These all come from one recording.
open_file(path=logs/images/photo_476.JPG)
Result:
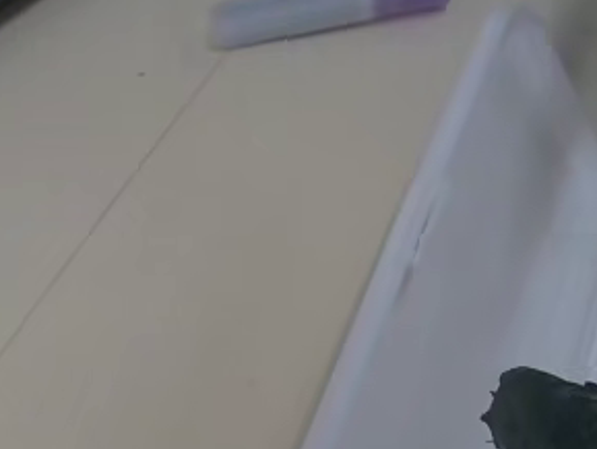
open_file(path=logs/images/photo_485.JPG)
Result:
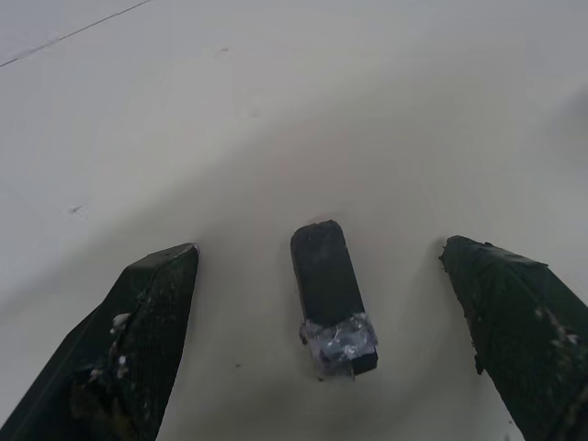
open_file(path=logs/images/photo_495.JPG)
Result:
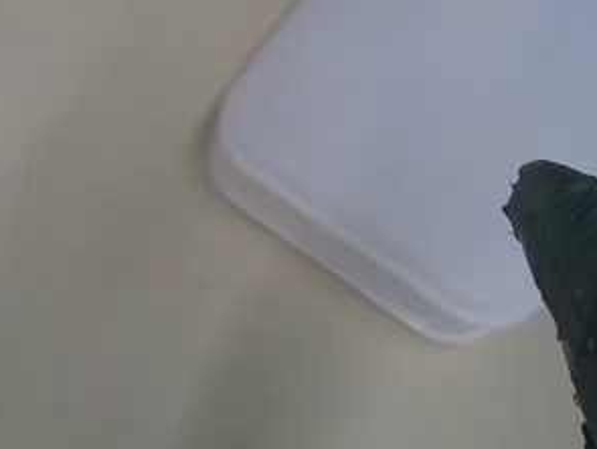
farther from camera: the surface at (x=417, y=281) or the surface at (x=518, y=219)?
the surface at (x=417, y=281)
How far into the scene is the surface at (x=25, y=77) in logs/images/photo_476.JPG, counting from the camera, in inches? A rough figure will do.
around 17 inches
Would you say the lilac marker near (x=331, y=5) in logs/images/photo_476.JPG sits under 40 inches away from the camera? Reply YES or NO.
YES
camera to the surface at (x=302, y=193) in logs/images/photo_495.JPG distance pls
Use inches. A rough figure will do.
around 8 inches
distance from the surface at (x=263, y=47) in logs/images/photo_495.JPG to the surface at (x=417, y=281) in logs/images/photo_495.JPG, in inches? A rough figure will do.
around 3 inches
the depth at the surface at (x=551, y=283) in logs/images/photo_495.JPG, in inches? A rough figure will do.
around 4 inches
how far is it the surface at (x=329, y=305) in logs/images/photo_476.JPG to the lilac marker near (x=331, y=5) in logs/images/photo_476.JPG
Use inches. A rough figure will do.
around 7 inches
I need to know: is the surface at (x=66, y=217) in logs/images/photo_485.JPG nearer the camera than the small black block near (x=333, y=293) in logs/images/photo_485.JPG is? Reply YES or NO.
NO
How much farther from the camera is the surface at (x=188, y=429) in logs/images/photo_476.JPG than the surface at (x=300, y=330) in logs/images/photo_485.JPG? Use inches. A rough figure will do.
7 inches
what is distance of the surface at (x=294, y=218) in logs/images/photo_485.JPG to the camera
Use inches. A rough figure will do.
around 4 inches
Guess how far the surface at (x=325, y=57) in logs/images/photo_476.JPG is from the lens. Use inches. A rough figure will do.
around 16 inches
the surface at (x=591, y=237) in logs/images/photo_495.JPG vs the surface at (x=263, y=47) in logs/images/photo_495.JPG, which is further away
the surface at (x=263, y=47) in logs/images/photo_495.JPG
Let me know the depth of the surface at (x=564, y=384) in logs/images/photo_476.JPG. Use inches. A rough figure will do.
around 4 inches
